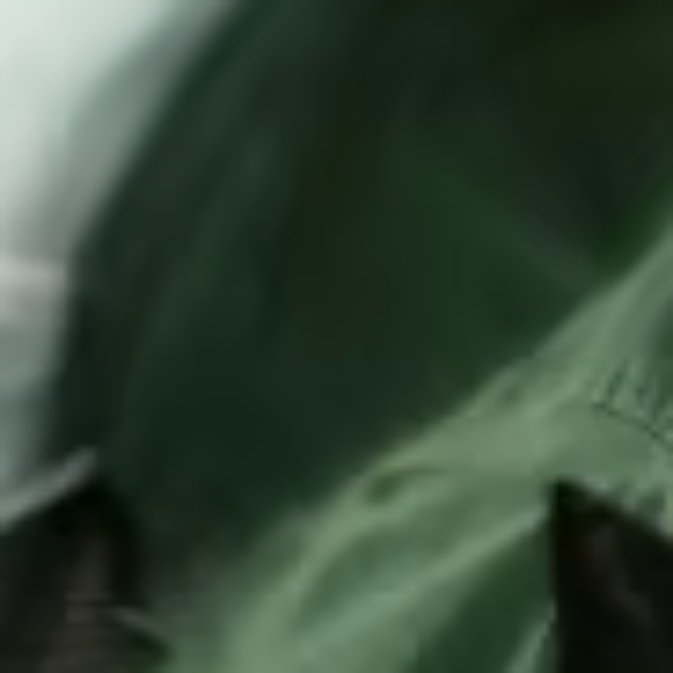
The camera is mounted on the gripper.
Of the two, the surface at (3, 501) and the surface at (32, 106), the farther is the surface at (3, 501).
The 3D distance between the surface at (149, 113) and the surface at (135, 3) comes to 1 centimeter.
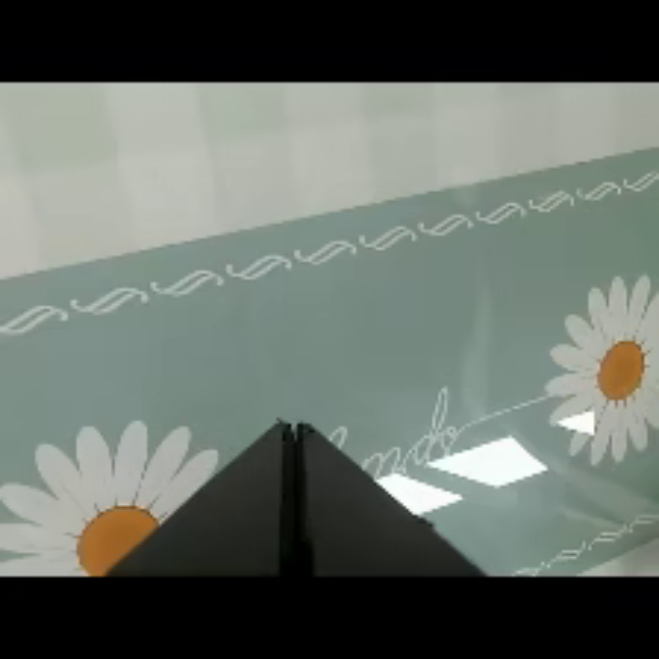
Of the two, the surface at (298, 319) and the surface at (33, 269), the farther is the surface at (298, 319).
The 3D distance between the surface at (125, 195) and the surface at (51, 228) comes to 3 centimeters.
